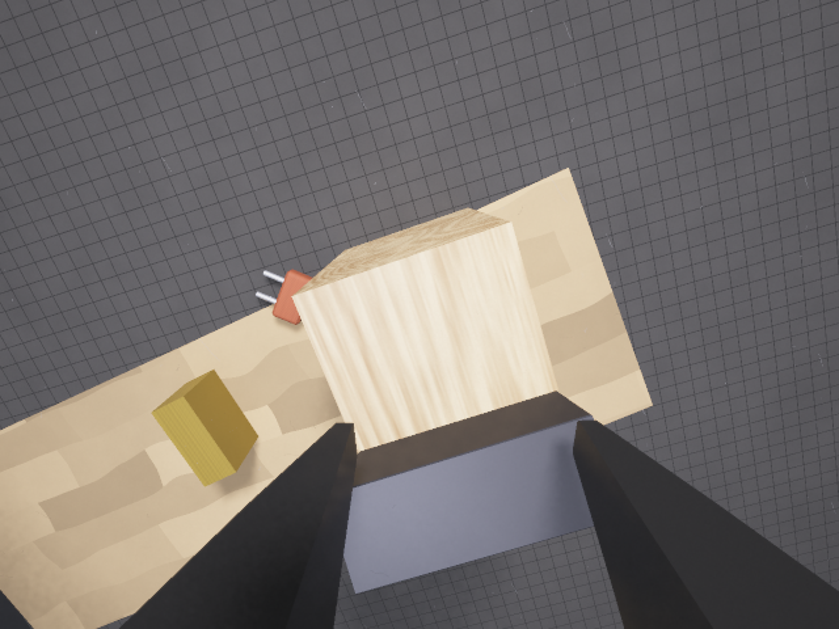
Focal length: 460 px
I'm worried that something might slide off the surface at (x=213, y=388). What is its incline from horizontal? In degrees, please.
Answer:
Around 90 deg.
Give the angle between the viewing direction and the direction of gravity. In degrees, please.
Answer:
Around 15 deg.
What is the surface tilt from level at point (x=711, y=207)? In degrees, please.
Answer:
Around 0 deg.
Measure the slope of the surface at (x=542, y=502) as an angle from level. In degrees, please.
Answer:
Around 17 deg.
